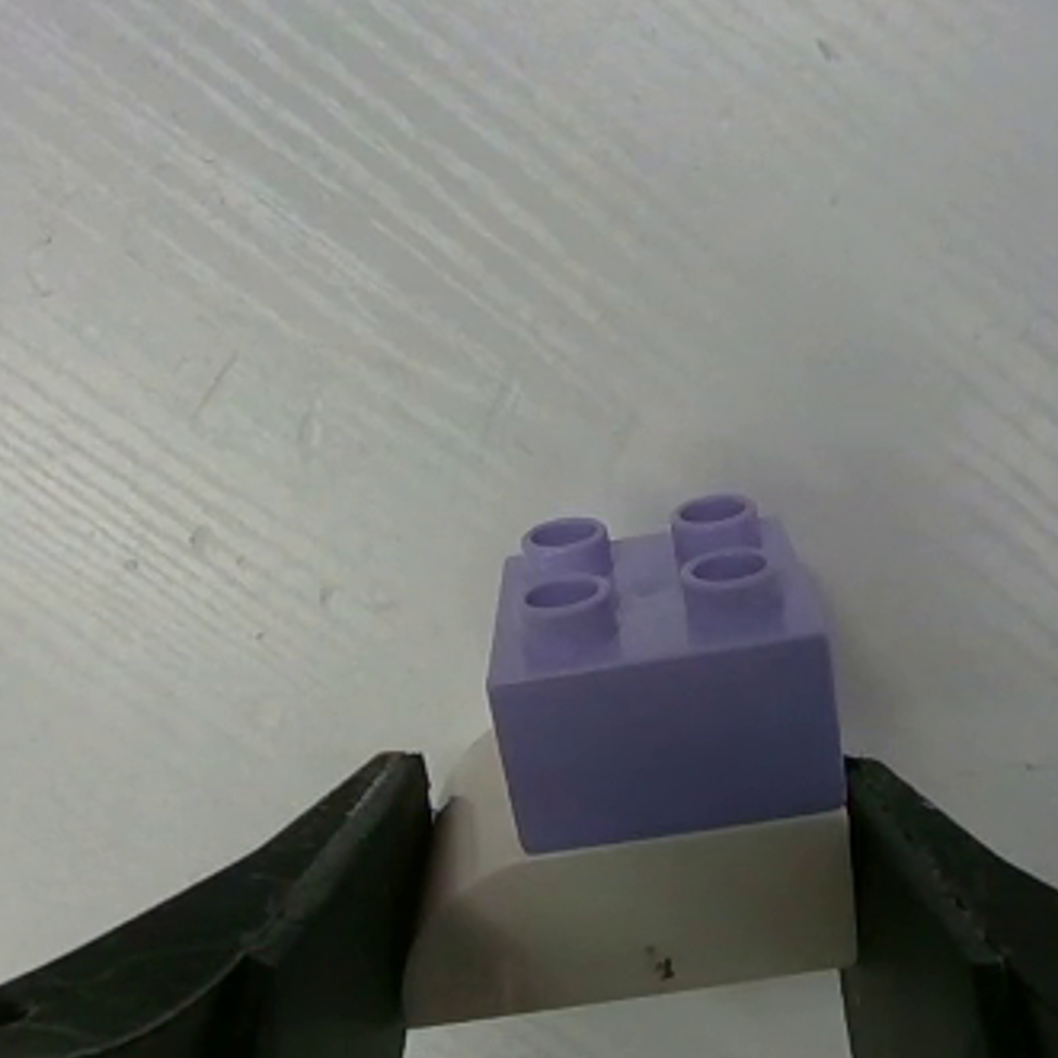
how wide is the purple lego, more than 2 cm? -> Yes.
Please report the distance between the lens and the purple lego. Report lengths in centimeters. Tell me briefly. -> The camera is 11.3 cm from the purple lego.
